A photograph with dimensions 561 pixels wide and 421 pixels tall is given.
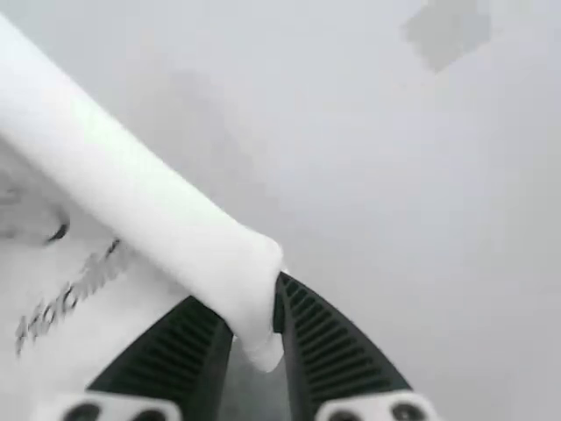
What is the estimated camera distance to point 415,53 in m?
0.366

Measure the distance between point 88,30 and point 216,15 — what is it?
0.519 feet

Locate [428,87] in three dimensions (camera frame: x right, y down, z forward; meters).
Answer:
(0.125, -0.111, 0.357)

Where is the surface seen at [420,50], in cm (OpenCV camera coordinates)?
(12.1, -14.8, 36.5)

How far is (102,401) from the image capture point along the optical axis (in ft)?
0.231

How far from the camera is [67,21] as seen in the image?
46.8cm

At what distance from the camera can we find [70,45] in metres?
0.460

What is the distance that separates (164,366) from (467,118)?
13.19 inches

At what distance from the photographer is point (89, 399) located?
71mm

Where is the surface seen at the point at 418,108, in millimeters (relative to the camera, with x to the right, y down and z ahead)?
(116, -92, 355)

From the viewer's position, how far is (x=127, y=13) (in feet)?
1.476

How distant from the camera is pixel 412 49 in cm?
36.7

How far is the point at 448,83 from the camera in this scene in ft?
1.162

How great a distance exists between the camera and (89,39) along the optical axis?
455 mm
